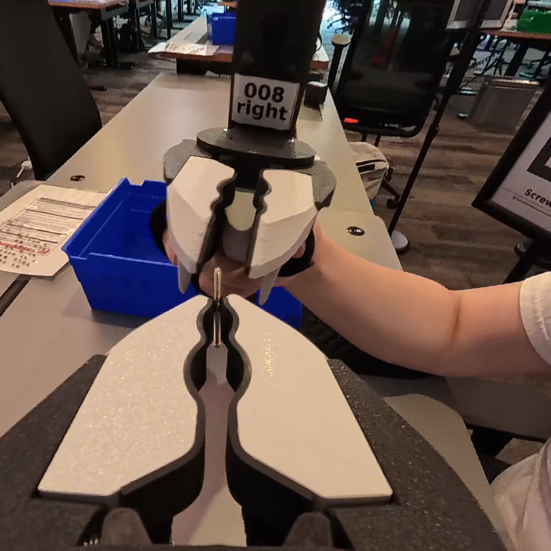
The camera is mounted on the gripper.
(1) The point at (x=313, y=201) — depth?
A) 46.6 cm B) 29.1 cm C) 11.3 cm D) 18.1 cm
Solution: D
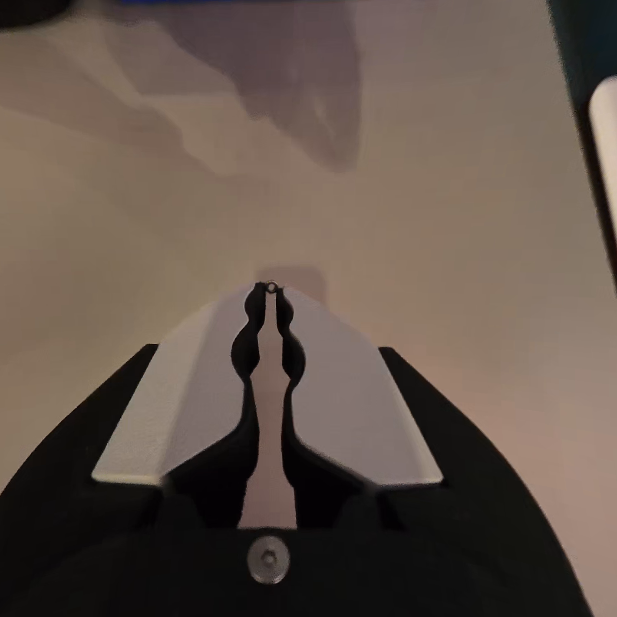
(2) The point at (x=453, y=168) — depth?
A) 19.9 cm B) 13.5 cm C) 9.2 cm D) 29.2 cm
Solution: D
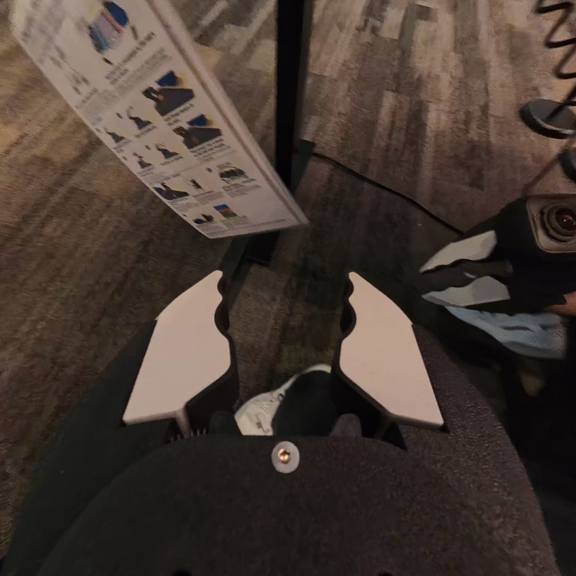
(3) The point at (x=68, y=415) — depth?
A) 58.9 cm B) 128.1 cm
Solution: A
